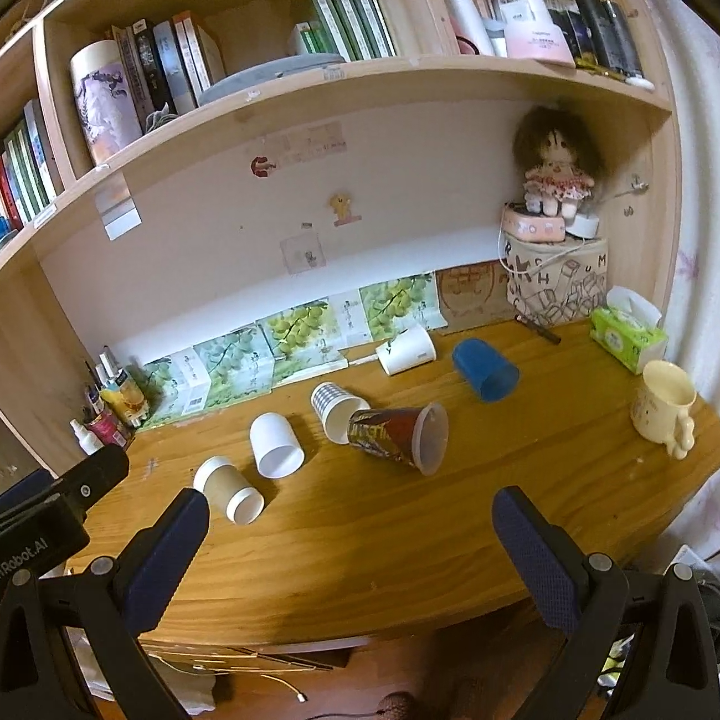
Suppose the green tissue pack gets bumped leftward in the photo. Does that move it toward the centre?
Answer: yes
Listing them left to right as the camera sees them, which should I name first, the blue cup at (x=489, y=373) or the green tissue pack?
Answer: the blue cup
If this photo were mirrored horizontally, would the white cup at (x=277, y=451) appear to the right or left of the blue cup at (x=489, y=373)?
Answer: right
